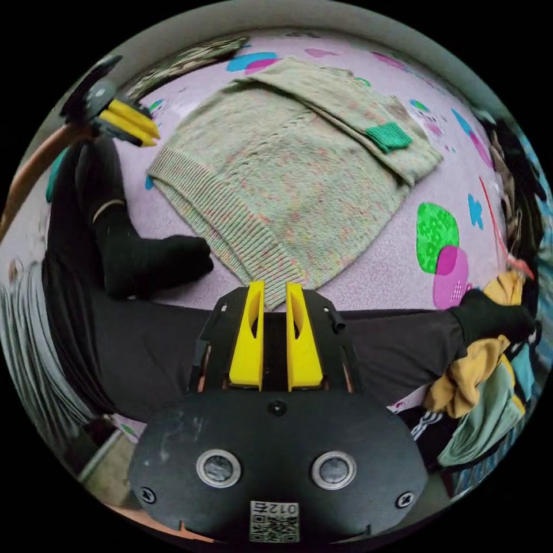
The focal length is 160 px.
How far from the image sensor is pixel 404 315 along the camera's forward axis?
23.3cm

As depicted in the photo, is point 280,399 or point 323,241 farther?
point 323,241

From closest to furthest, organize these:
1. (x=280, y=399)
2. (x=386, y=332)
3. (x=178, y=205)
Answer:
(x=280, y=399) → (x=386, y=332) → (x=178, y=205)

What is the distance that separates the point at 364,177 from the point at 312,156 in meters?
0.11

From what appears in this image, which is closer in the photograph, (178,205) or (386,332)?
(386,332)

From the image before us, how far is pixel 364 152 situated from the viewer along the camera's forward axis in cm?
22.4

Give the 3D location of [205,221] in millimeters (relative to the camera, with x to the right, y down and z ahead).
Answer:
(-136, -113, 274)

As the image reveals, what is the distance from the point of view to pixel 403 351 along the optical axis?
0.20 metres

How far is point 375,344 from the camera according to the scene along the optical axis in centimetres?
21.3

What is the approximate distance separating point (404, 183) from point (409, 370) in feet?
1.11

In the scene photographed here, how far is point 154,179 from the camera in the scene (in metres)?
0.27

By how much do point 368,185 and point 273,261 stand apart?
0.775 feet

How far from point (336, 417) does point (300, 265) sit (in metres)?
0.25

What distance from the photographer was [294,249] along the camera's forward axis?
0.27 metres

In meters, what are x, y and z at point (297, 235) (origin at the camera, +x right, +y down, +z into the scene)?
(0.032, -0.077, 0.264)

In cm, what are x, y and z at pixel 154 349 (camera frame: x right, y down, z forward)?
(-19.6, 10.7, 19.8)

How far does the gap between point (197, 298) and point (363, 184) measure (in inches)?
15.37

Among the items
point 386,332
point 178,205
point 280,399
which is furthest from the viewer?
point 178,205

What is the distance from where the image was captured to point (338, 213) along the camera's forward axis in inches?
10.00

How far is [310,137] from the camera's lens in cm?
22.4

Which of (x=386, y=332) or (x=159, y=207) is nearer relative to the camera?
(x=386, y=332)

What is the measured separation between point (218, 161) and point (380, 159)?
311 mm

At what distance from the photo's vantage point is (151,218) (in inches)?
11.55
